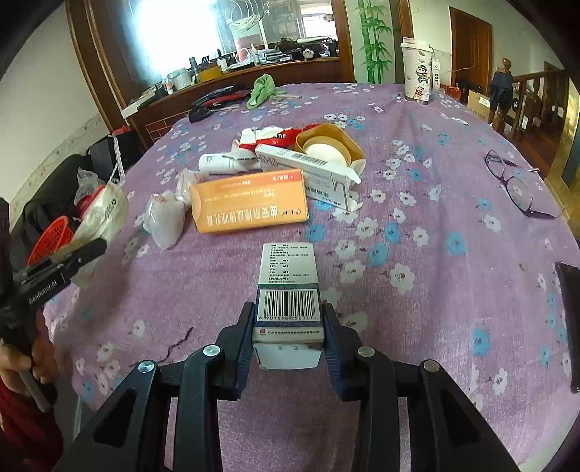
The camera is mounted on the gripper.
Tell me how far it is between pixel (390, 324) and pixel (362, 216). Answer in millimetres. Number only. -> 106
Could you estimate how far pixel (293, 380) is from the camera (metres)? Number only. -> 0.13
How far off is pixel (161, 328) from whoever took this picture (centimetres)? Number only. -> 17
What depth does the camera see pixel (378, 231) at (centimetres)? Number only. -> 19
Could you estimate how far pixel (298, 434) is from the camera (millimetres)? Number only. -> 101
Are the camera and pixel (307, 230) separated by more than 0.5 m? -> No.
